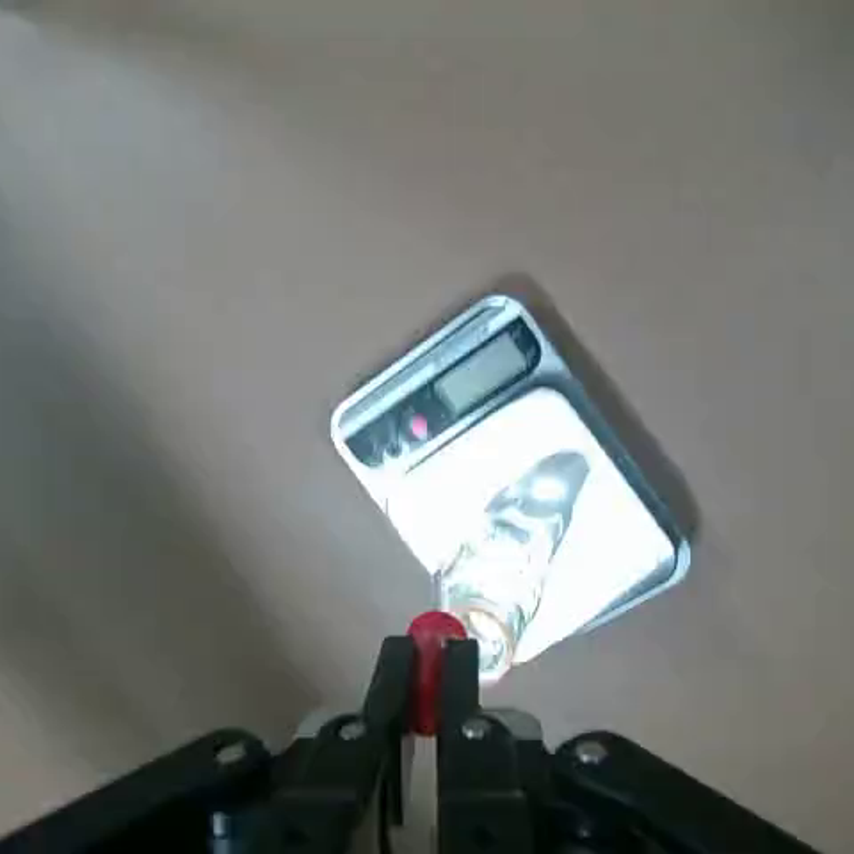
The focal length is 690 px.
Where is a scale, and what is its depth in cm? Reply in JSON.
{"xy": [538, 529], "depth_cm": 40.8}
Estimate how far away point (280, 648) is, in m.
0.506
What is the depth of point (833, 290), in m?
0.374
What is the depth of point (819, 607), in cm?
42.2
